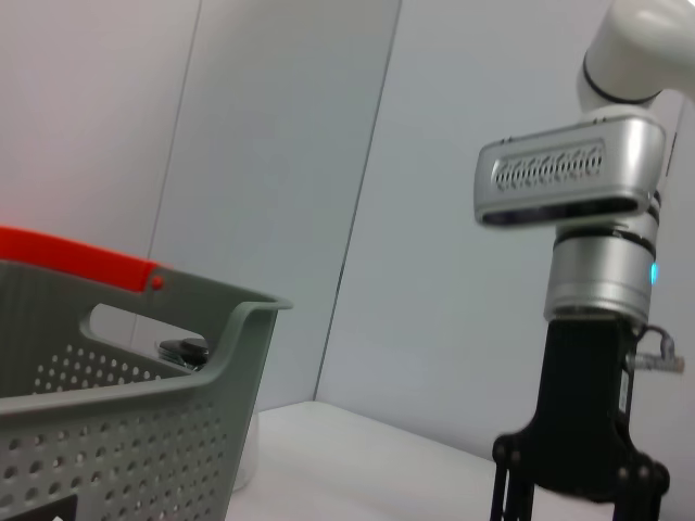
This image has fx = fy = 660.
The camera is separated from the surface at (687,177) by 80cm.
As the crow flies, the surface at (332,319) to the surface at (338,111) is 30cm.
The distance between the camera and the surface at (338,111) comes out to 86cm.
